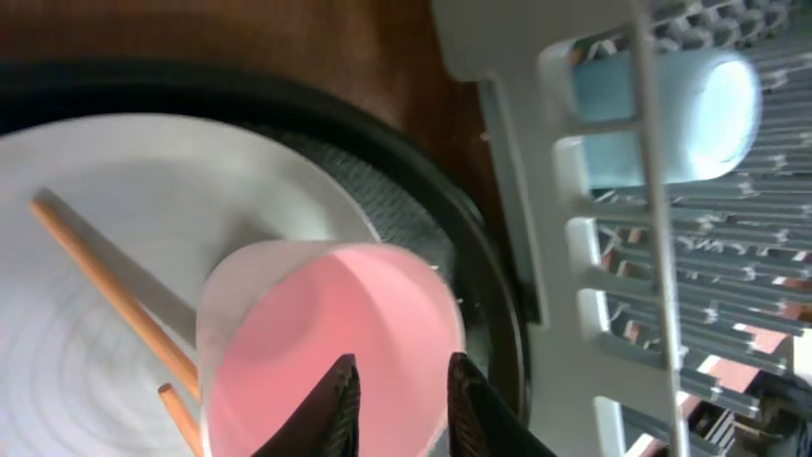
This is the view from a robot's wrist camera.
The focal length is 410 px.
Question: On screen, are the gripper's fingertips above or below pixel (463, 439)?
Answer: above

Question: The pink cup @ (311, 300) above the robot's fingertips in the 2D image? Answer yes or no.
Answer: yes

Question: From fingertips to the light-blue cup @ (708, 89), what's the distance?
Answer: 17.7 cm

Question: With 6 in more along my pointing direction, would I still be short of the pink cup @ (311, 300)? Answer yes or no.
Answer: no

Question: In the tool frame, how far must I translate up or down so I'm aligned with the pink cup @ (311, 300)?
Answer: down 3.2 cm

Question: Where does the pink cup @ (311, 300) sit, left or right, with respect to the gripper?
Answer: left

